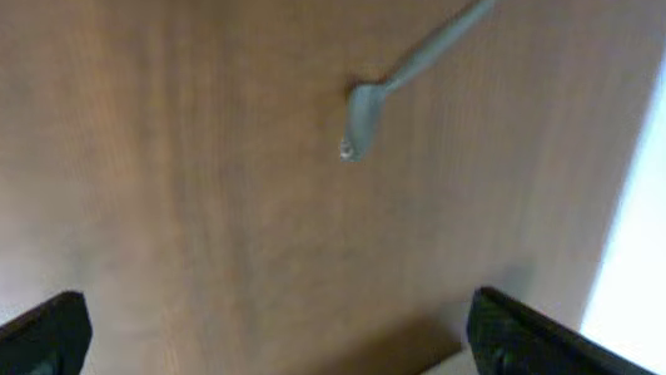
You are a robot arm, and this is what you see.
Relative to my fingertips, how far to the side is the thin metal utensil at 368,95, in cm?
Right by 4.4cm.

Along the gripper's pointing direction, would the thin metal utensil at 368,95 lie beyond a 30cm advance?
No.

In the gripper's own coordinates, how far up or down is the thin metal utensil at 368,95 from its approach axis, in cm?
Up by 1.5cm.

